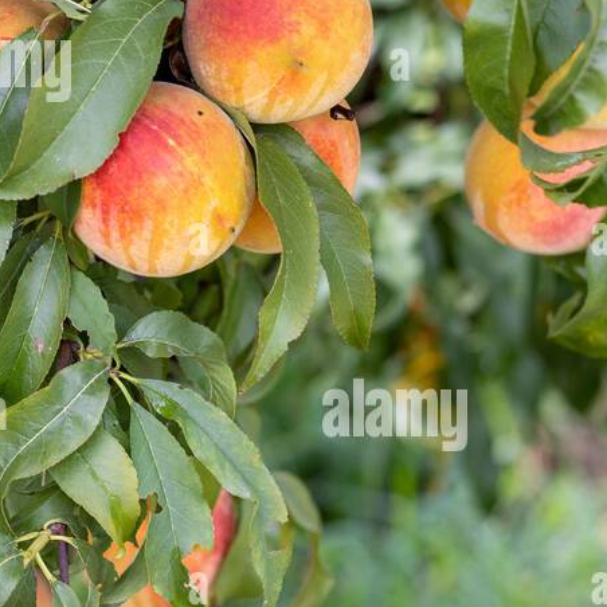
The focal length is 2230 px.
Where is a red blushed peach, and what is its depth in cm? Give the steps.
Location: (168, 188)
Edge pixels: (121, 269), (215, 104)
Apparent size = √((215 - 121)² + (269 - 104)²) = 190 px
Actual size ≈ 7.0 cm
Depth = focal length × actual size / apparent size = 2230 × 7.0 / 190 = 82.2 cm
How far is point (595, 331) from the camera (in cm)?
96.9
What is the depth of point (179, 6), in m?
0.824
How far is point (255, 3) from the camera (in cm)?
82.1
